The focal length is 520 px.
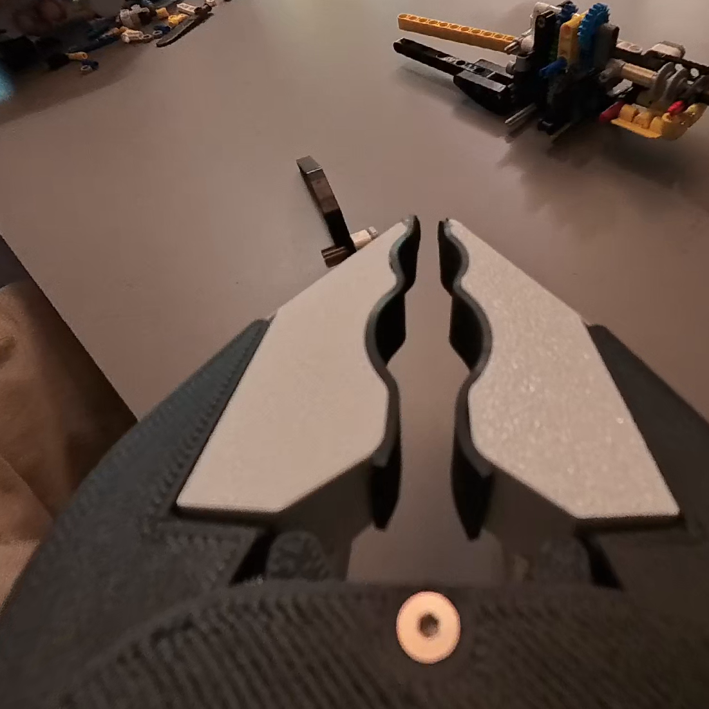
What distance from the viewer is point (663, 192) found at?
222mm

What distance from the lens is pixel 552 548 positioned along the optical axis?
0.06m

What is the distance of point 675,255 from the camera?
0.20 metres

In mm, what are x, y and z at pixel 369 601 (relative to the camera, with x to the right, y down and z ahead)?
(2, 24, 57)

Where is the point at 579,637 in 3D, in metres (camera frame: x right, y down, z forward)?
(0.022, 0.026, 0.052)

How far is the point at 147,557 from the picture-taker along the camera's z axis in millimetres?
68

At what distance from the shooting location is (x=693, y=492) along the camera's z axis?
64 mm

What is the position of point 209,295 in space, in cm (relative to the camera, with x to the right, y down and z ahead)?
(-6.3, -3.0, 24.6)

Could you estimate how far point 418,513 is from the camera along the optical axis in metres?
0.18

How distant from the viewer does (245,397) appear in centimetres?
8.5

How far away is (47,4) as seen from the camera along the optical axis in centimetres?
40.0

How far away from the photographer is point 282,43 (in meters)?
0.37
